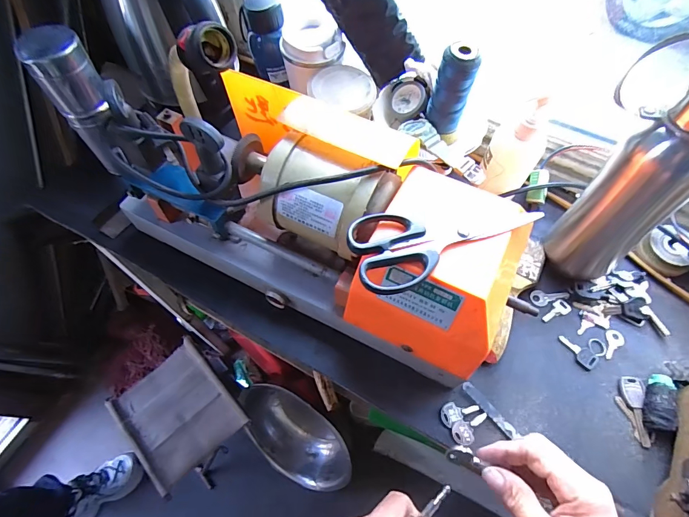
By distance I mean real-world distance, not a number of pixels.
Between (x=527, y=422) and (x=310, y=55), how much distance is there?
493 millimetres

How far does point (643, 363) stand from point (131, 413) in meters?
0.989

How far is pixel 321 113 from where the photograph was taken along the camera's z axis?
0.358 meters

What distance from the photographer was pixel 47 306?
102.7cm

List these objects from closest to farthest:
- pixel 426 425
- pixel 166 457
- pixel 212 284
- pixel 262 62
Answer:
pixel 426 425 → pixel 212 284 → pixel 262 62 → pixel 166 457

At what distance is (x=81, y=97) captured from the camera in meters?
0.445

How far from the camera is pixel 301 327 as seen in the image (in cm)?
45.1

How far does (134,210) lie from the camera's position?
45.7 cm

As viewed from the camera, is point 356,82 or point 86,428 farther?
point 86,428

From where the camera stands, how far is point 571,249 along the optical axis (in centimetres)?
46.2

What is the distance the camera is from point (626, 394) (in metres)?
0.424

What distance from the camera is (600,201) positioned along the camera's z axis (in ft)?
1.311

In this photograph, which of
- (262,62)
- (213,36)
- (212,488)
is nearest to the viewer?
(213,36)

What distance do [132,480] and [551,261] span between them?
3.760 ft

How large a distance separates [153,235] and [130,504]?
0.945m

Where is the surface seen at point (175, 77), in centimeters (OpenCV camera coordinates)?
(-18.8, -20.0, 42.7)

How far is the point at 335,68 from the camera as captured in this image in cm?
48.5

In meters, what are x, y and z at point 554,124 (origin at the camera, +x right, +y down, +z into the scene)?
(0.284, -0.181, 0.520)

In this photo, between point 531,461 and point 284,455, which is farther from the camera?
point 284,455

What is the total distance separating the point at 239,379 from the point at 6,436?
2.091 feet

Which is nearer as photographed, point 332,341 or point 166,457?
point 332,341

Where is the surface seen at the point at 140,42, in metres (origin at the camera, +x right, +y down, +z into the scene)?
(-0.255, -0.271, 0.482)

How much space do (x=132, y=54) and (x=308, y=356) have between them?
1.450 ft
